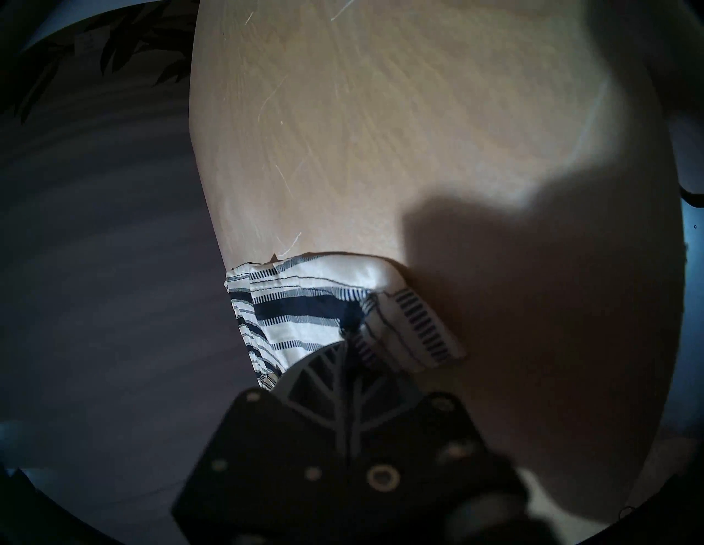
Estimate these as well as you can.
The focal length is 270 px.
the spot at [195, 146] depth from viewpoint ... 0.448 meters.
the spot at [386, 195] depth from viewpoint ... 0.082 meters.
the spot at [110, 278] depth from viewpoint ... 0.800 meters.
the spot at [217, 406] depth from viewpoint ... 0.995 meters.
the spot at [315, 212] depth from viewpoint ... 0.125 meters.
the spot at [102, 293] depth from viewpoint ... 0.787 meters.
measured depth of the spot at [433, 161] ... 0.064 meters.
